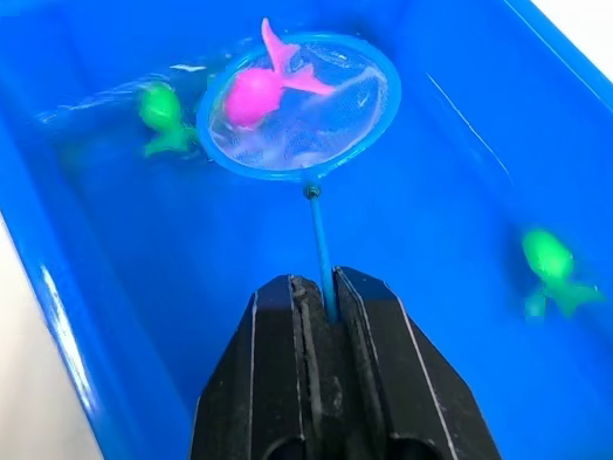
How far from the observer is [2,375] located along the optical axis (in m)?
0.165

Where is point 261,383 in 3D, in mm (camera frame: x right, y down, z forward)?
(-6, 20, 60)

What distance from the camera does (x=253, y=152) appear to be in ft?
0.518

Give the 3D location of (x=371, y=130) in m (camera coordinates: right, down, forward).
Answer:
(0.021, -0.033, 0.153)

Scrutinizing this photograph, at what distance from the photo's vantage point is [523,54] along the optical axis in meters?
0.175

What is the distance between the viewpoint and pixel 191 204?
0.193 m

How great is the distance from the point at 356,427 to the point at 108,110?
0.635 feet

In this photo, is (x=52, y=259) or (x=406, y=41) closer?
(x=52, y=259)

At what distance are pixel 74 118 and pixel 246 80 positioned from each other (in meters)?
0.090

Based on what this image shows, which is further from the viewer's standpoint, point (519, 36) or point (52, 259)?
point (519, 36)

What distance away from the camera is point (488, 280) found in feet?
0.620

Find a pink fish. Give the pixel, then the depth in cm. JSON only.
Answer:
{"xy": [252, 91], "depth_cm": 16.5}

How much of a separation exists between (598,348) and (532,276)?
0.035 meters

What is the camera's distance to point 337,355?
70 mm

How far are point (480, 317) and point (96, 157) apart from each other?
0.577ft

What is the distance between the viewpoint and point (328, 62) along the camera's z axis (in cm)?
16.8

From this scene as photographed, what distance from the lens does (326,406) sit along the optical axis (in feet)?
0.202

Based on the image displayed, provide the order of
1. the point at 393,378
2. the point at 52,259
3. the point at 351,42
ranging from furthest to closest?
the point at 351,42 → the point at 52,259 → the point at 393,378

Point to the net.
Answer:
(298, 101)
